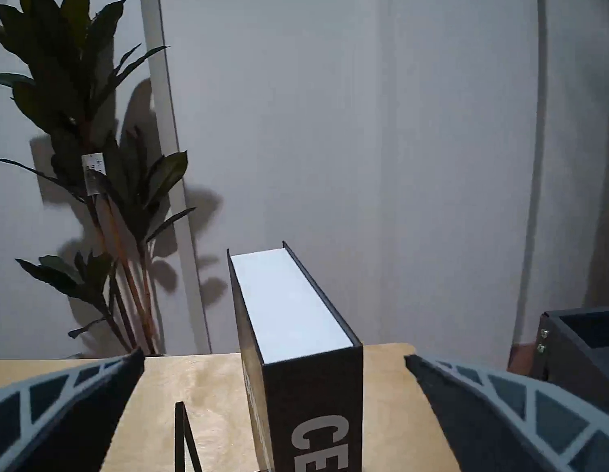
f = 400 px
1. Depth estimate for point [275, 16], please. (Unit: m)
Roughly 1.373 m.
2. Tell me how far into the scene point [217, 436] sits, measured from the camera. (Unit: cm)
Approximately 44.5 cm.
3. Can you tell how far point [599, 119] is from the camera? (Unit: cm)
It's 150.2 cm away.
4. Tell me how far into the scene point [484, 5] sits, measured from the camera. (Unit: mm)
It's about 1207 mm away.
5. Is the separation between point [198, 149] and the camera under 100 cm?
no
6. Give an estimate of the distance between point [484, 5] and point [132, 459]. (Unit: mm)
Around 1495 mm.
